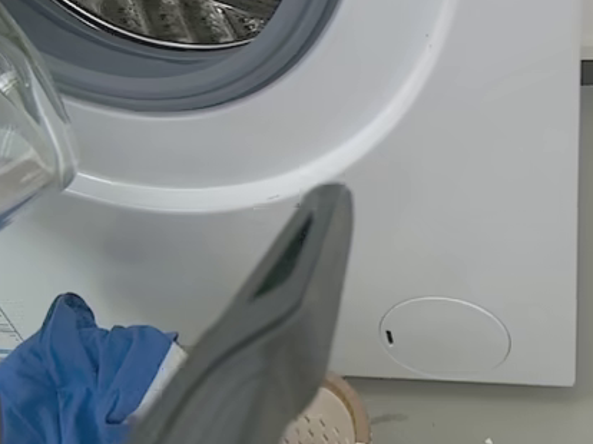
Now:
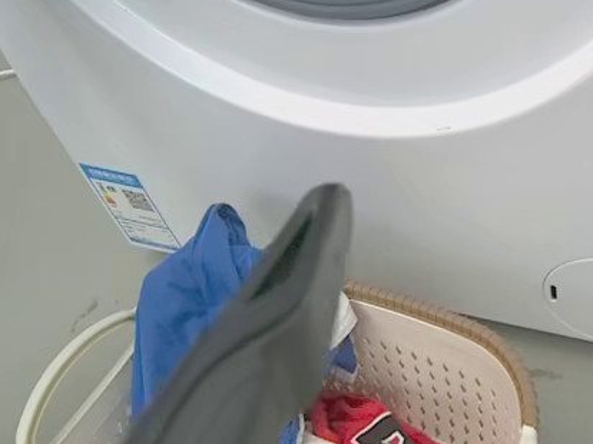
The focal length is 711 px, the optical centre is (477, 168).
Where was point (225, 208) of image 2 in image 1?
[71, 297]
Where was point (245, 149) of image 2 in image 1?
[90, 238]
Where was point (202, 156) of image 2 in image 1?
[50, 251]
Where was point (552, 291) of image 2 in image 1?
[387, 336]
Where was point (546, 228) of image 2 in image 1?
[372, 277]
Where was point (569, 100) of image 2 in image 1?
[371, 162]
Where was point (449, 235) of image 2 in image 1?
hidden
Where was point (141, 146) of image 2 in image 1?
out of view
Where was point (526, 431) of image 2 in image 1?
out of view
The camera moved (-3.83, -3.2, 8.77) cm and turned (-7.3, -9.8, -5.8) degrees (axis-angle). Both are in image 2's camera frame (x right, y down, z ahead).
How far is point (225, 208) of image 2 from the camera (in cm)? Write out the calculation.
Same point in image 1: (71, 297)
Lens distortion: small
Corrected for the turn = (71, 297) rotated by (7.3, 9.8, 5.8) degrees = (217, 167)
Disparity in y = 167 − 208 = -41 px
Pixels from centre = 167 − 168 = -1 px
Depth = (focal length × move down − pixels from centre × move ahead) / disparity = (711 × (-3.2) − (-1) × 8.77) / (-41) = (-2275.2 − (-8.77)) / (-41) = -2266.43 / (-41) = 55.3 cm
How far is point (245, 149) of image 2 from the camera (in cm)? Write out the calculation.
Same point in image 1: (90, 238)
Lens distortion: small
Corrected for the turn = (90, 238) rotated by (7.3, 9.8, 5.8) degrees = (236, 115)
Disparity in y = 115 − 149 = -34 px
Pixels from centre = 115 − 168 = -53 px
Depth = (focal length × move down − pixels from centre × move ahead) / disparity = (711 × (-3.2) − (-53) × 8.77) / (-34) = (-2275.2 − (-464.81)) / (-34) = -1810.39 / (-34) = 53.2 cm
